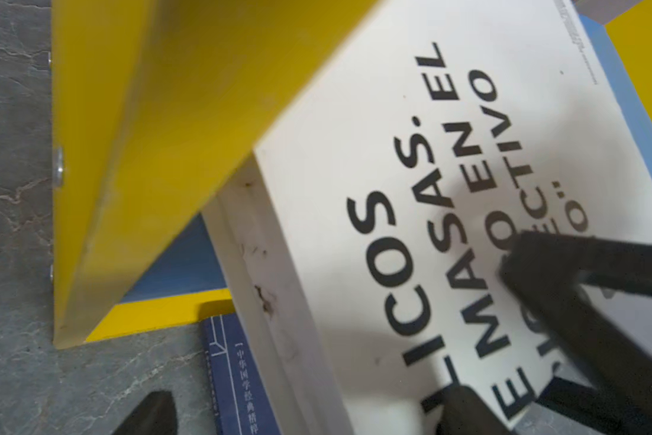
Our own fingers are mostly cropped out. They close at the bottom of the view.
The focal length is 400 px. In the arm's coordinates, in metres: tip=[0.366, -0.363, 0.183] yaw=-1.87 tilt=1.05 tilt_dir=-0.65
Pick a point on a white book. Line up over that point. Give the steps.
White book: pixel (454, 136)
Going straight down, the gripper lands at: (297, 417)
Error right in the picture ≈ 0.044 m
Error up in the picture ≈ 0.075 m
Picture right, in the arm's axes = (cos(yaw), sin(yaw)) = (cos(-1.87), sin(-1.87)) = (-0.295, -0.956)
Picture up, in the arm's axes = (-sin(yaw), cos(yaw)) = (0.956, -0.295)
Move = error right × picture right + error up × picture up = 0.044 × (-0.295, -0.956) + 0.075 × (0.956, -0.295) = (0.059, -0.064) m
New position = tip + move = (0.366, -0.363) + (0.059, -0.064) = (0.425, -0.427) m
Length of the move = √(0.059² + (-0.064)²) = 0.087 m
Lined up already (within 0.02 m)? 0.087 ≥ 0.02, so no
